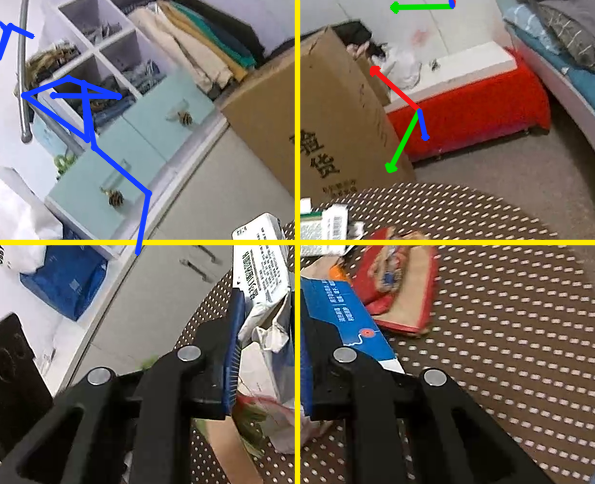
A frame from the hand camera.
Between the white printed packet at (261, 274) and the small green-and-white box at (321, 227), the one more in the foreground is the white printed packet.
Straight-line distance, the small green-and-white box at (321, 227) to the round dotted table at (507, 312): 23 cm.
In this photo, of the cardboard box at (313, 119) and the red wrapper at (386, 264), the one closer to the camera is the red wrapper.
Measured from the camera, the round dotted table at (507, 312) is 20 cm away.
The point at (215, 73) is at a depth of 105 cm.
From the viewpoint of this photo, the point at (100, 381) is 6 cm away.
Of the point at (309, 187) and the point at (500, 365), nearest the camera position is the point at (500, 365).
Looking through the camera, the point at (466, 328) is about 22 cm away.
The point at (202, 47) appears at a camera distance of 98 cm.
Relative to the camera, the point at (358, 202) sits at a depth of 41 cm.
